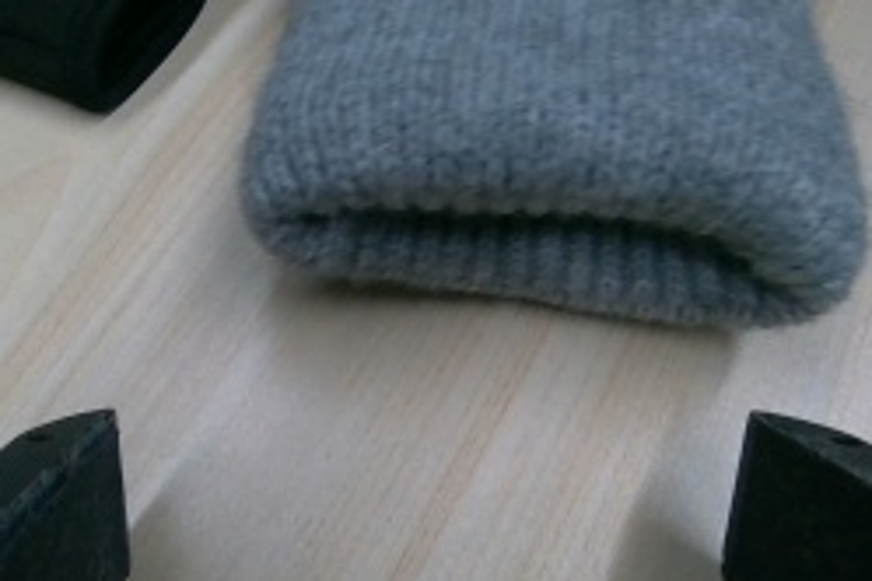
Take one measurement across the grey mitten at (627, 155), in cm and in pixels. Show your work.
Actual span ≈ 7.9 cm
Edges: (250, 155), (852, 155)
Span in the image = 852 - 250 = 602 px
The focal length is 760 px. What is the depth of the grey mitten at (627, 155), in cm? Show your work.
Distance = focal length * actual span / span in the image = 760 * 7.9 / 602 = 10.0 cm
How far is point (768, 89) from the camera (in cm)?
9.9
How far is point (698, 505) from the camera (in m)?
0.11
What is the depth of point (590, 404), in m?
0.12
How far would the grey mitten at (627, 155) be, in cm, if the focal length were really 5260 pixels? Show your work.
Distance = focal length * actual span / span in the image = 5260 * 7.9 / 602 = 69.0 cm
